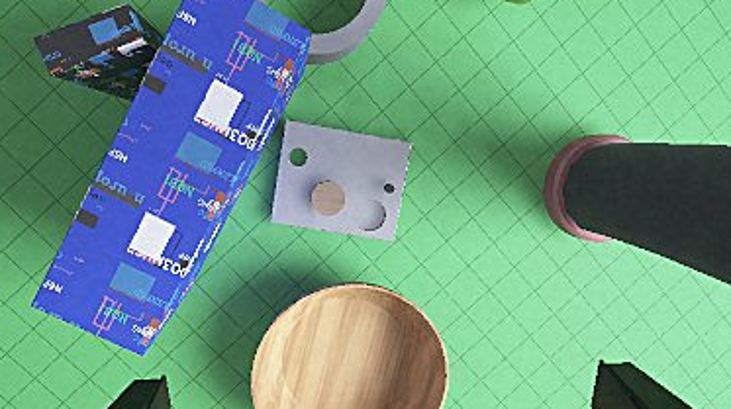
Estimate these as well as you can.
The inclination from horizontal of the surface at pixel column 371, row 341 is 0 degrees.
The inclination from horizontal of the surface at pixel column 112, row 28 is 0 degrees.
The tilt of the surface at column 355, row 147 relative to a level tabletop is 0 degrees.
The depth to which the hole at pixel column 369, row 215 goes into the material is 0.5 cm.
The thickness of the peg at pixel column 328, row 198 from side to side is 2.7 cm.
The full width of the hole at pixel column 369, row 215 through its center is 2.7 cm.
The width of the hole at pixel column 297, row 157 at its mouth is 1.5 cm.
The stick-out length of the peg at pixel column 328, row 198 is 0.6 cm.
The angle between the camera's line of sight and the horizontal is 80 degrees.
